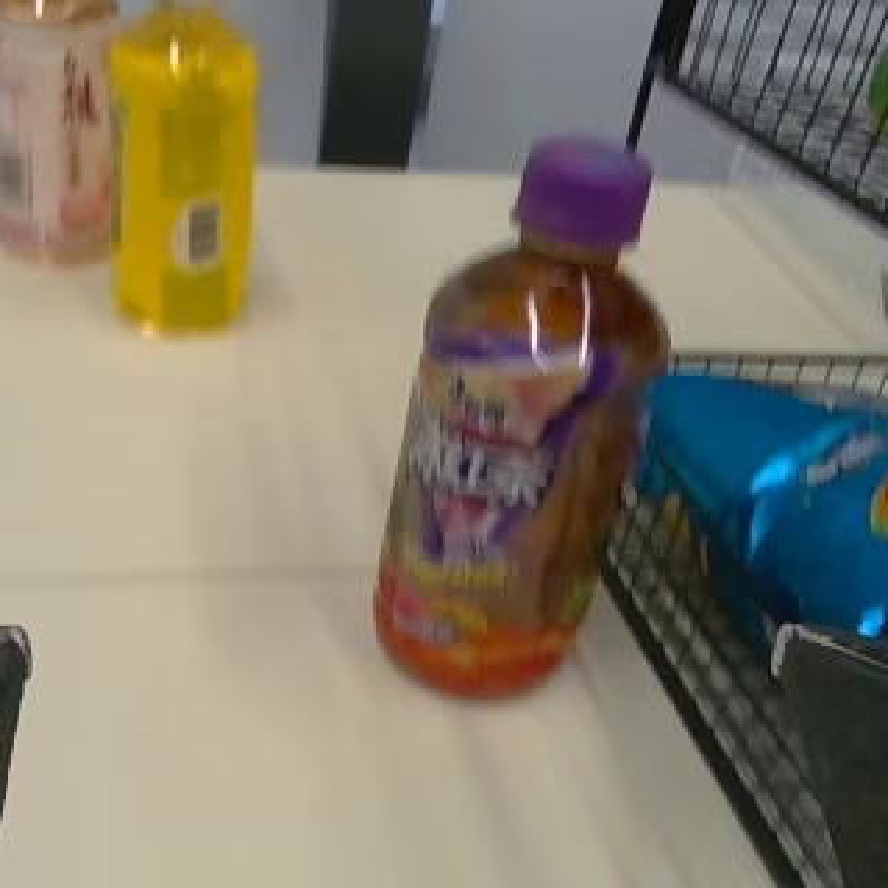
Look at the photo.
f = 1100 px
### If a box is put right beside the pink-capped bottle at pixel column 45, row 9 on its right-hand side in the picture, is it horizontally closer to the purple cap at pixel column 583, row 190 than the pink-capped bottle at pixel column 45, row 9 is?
yes

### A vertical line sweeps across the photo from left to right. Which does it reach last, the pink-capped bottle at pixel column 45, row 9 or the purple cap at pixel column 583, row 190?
the purple cap

